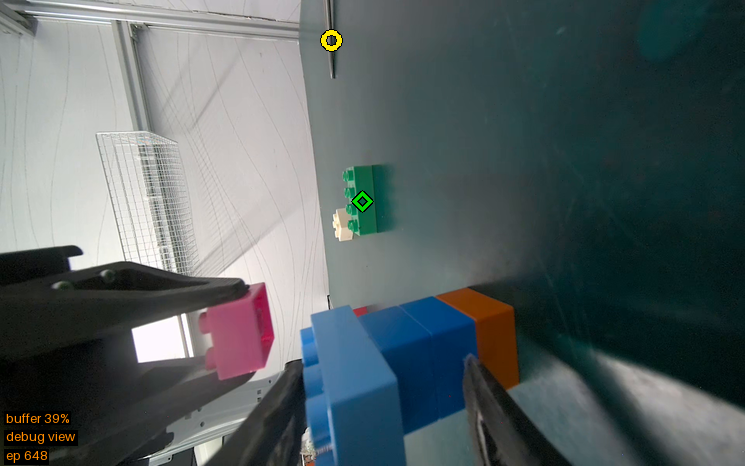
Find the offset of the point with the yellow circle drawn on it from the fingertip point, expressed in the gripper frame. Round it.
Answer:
7 centimetres to the left, 14 centimetres up, 36 centimetres forward.
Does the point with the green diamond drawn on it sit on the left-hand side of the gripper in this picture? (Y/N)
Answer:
Y.
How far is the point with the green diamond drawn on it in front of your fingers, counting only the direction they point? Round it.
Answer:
18 centimetres.
